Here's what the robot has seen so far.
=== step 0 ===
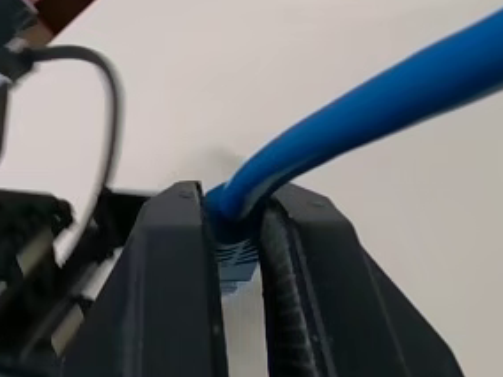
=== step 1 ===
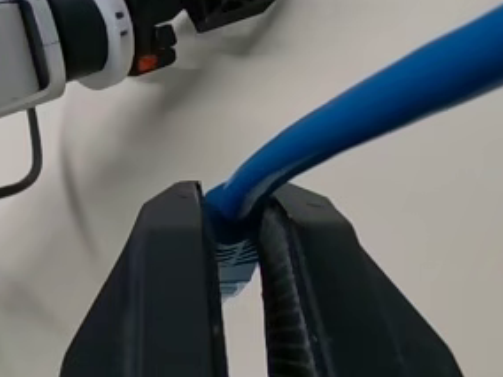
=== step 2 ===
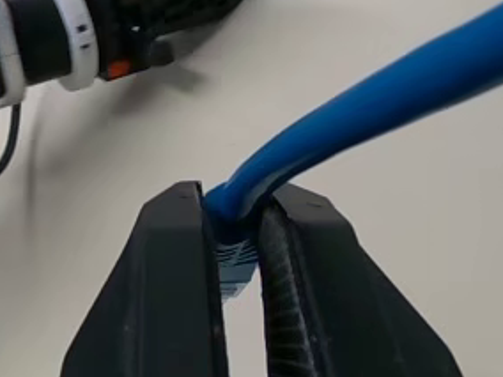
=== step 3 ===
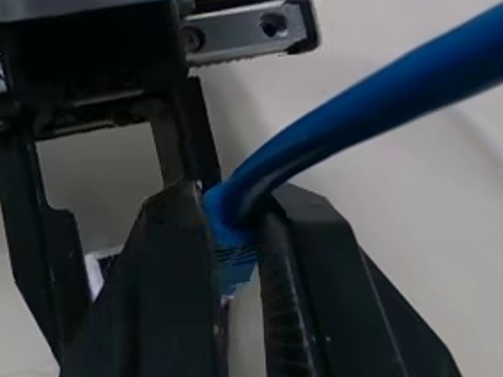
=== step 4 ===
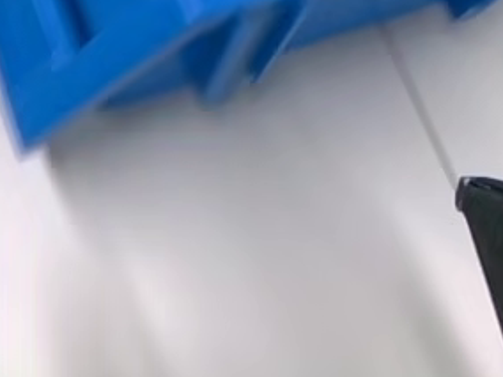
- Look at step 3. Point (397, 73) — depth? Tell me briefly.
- About 6.3cm.
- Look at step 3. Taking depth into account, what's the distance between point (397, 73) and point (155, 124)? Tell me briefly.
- ~11.0cm
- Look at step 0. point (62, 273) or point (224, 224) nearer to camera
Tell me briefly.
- Point (224, 224) is the nearer one.
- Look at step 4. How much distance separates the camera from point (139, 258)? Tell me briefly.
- Looks like 19.7cm.
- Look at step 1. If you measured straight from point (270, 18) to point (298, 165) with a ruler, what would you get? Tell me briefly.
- Estimated: 31.2cm.
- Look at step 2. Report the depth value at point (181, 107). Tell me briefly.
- Around 35.0cm.
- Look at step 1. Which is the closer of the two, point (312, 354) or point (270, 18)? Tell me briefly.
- Point (312, 354) is nearer the lens.
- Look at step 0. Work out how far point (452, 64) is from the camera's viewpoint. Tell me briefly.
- Approximately 6.2cm.
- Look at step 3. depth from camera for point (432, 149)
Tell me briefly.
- The camera is 23.4cm from point (432, 149).
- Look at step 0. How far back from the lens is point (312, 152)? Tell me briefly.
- The camera is 7.3cm from point (312, 152).
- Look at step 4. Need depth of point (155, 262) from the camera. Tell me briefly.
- 19.8cm.
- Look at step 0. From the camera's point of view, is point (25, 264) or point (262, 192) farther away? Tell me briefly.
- Point (25, 264), it's more distant.
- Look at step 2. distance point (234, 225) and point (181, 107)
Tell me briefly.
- About 26.5cm.
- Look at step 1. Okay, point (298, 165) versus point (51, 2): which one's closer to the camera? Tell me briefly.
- Point (298, 165) is closest.
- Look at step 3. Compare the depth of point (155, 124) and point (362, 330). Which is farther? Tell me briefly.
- My answer is point (155, 124).
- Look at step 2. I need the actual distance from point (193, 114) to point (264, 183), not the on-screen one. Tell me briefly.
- Best guess: 26.4cm.
